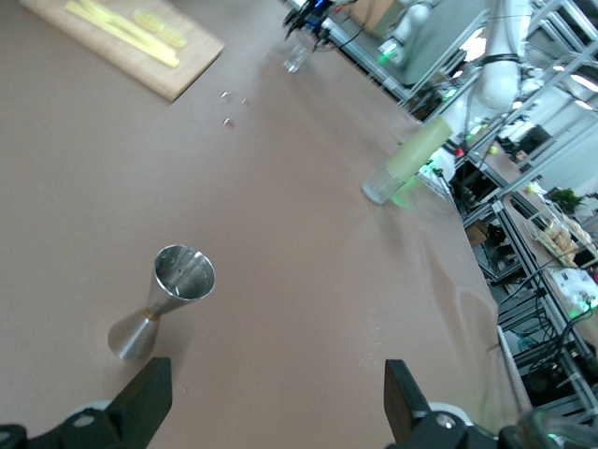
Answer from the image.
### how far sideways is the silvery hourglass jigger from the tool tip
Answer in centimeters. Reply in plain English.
8.7 centimeters to the left to line up with the silvery hourglass jigger.

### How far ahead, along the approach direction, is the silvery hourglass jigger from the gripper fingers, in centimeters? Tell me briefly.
Around 9.6 centimeters to go.

